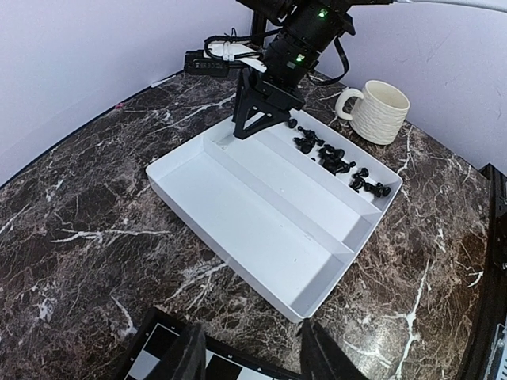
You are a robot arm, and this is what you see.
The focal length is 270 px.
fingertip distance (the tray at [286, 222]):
26 cm
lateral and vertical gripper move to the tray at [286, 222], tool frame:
5 cm right; 9 cm down
